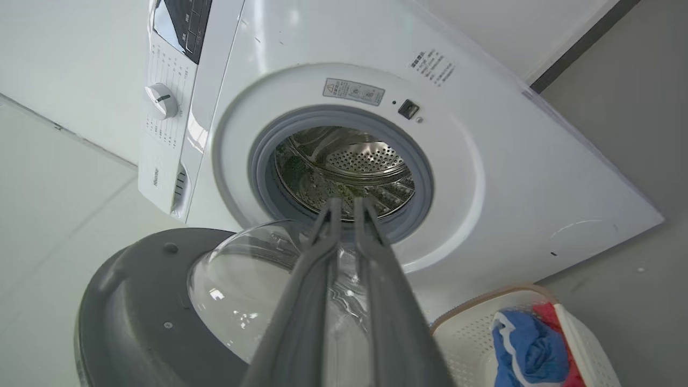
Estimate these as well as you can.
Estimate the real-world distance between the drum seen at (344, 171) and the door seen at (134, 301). The actual distance between the drum seen at (344, 171) and the door seen at (134, 301) is close to 72.5 cm.
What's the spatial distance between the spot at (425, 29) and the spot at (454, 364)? Straight-line distance, the spot at (425, 29) to the spot at (454, 364): 63.7 cm.
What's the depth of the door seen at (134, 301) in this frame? From the lens, the door seen at (134, 301) is about 24.3 cm away.
